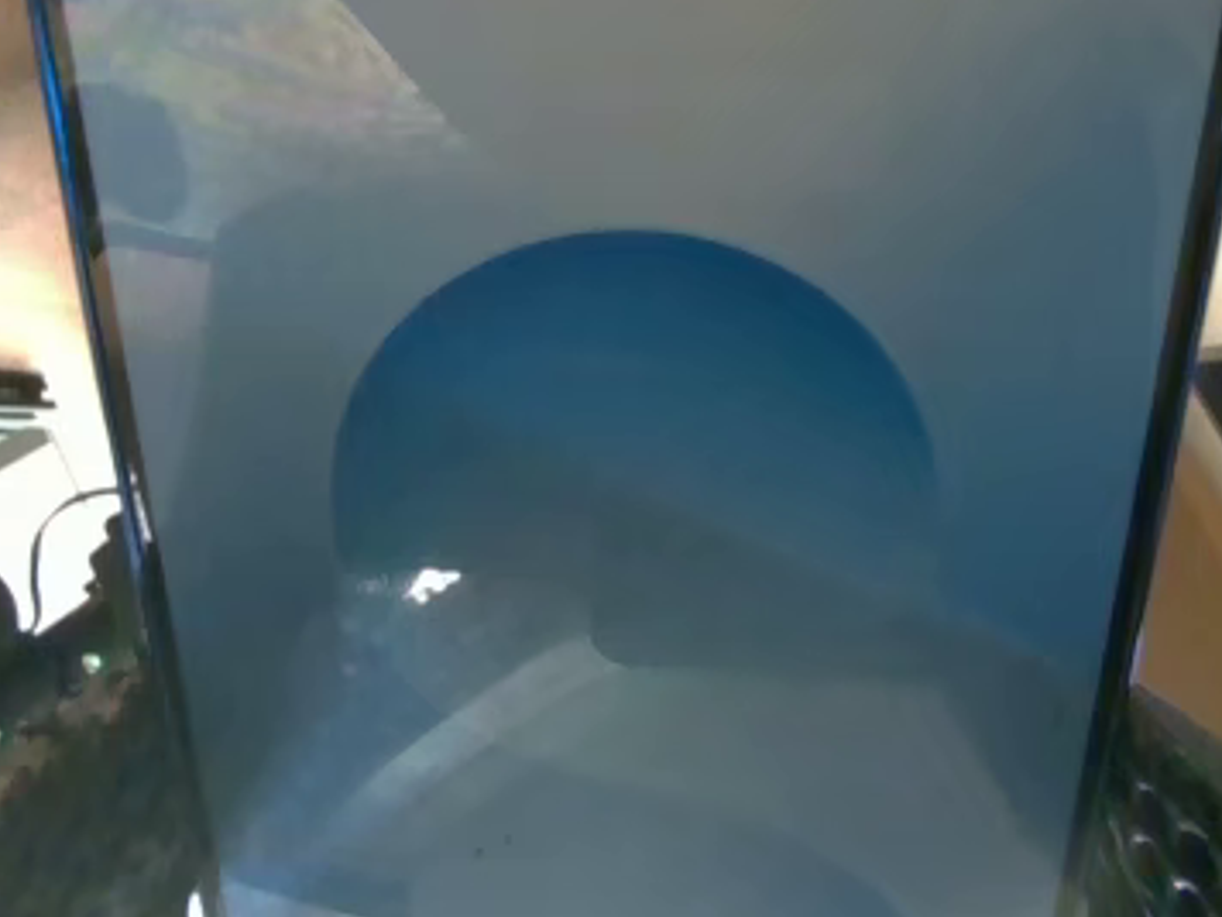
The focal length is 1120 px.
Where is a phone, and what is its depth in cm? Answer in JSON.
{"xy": [647, 94], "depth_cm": 7.1}
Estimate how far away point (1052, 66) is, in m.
0.070
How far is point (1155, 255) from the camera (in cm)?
7.4
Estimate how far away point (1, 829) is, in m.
0.069
